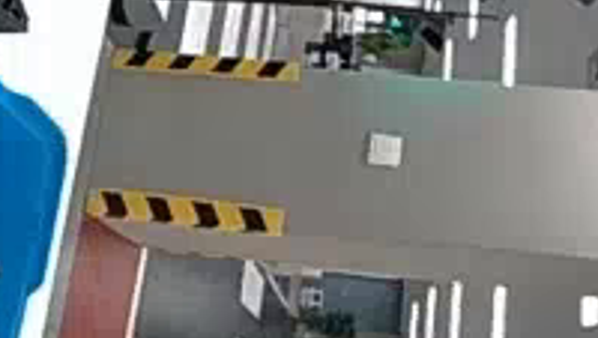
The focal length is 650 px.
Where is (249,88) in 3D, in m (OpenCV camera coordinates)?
(-0.206, -0.327, 2.681)

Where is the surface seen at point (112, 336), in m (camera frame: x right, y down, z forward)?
(-0.909, 0.815, 3.064)

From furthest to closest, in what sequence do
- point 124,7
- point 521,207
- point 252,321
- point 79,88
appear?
1. point 252,321
2. point 124,7
3. point 521,207
4. point 79,88

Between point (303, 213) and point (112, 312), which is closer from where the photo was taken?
point (303, 213)

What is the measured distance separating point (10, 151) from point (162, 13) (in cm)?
306.1

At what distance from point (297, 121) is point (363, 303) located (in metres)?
8.955

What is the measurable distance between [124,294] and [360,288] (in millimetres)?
8367

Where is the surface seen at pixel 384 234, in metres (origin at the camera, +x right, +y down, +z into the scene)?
(0.315, 0.249, 2.445)

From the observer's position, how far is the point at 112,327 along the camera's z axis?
305.3cm

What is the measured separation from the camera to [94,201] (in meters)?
2.576

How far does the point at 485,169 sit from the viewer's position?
251.0 cm

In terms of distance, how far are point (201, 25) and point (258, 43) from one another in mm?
2111

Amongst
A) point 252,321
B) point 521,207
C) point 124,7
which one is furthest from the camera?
point 252,321

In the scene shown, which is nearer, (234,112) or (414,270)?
(234,112)

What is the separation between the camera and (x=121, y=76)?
2.730 meters

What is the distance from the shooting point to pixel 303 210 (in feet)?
8.170

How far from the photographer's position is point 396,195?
249.1 cm

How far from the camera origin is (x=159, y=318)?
384.3 centimetres

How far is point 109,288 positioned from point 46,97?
2506mm

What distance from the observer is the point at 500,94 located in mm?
2616

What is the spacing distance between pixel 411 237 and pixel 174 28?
75.28 inches

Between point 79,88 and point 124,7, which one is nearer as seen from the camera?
point 79,88

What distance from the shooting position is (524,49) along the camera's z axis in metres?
6.596
